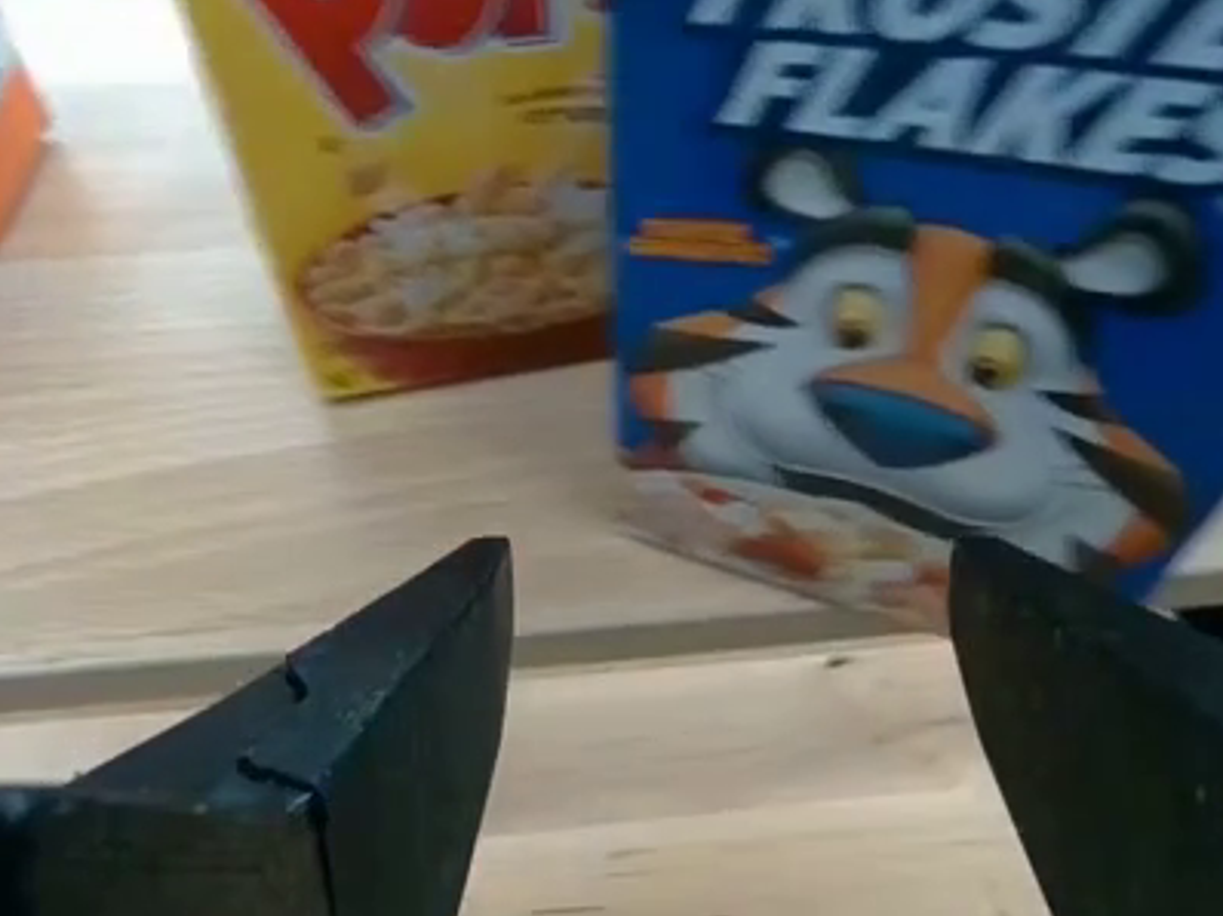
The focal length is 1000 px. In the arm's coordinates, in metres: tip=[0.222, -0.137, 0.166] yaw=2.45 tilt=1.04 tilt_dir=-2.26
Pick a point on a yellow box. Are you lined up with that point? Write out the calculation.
Yellow box: pixel (428, 99)
Where the gripper would land if it went straight down: (725, 714)
Offset right in the picture ≈ -0.040 m
Offset up in the picture ≈ 0.062 m
Picture right, in the arm's axes = (cos(yaw), sin(yaw)) = (cos(2.45), sin(2.45)) = (-0.770, 0.638)
Picture up, in the arm's axes = (-sin(yaw), cos(yaw)) = (-0.638, -0.770)
Move = offset right * picture right + offset up * picture up = -0.040 * (-0.770, 0.638) + 0.062 * (-0.638, -0.770) = (-0.009, -0.073) m
Target = tip + move = (0.222, -0.137) + (-0.009, -0.073) = (0.213, -0.210) m
Distance to move = sqrt((-0.009)^2 + (-0.073)^2) = 0.074 m
Lined up (within 0.02 m)? 0.074 >= 0.02, so no
